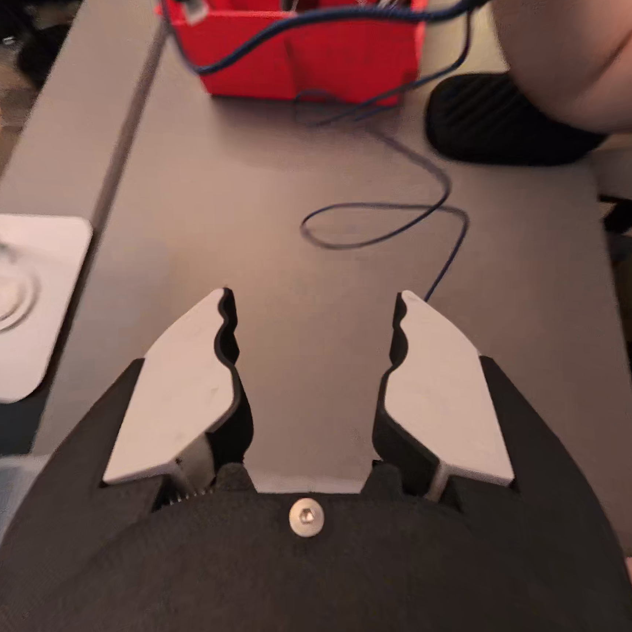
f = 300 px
> From the red bin at [307, 45], how far is the spot at [481, 43]? I need it in centimetres.
about 26.2 cm
> Now determine: the red bin at [307, 45] or the spot at [431, 490], which is farther from the camera?
the red bin at [307, 45]
> What is the distance between the camera and the grey table at [231, 186]? I need it in centimetres.
about 37.4 cm
> Can you tell me which is farther away, the spot at [112, 206] or the spot at [22, 121]?
the spot at [22, 121]
> Straight-line distance, the spot at [431, 490] to the grey table at [231, 186]? I need it in centimetres.
about 39.3 cm
> camera to the spot at [181, 490] distance pls
I need it in centimetres.
about 6.4 cm
